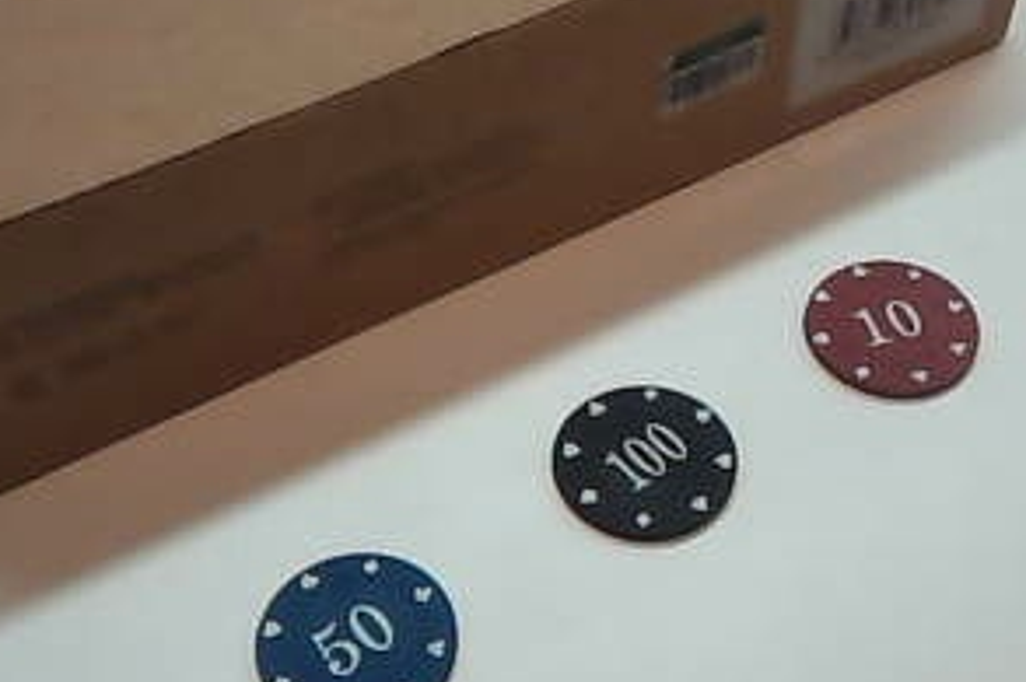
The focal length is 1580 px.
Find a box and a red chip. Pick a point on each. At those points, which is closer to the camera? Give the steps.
Box: at (358, 78), depth ≈ 30.2 cm
Red chip: at (887, 327), depth ≈ 35.1 cm
Compare the depths: 30.2 < 35.1
Closer to the camera: box
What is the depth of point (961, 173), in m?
0.38
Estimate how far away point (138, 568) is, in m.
0.31
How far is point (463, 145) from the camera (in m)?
0.33
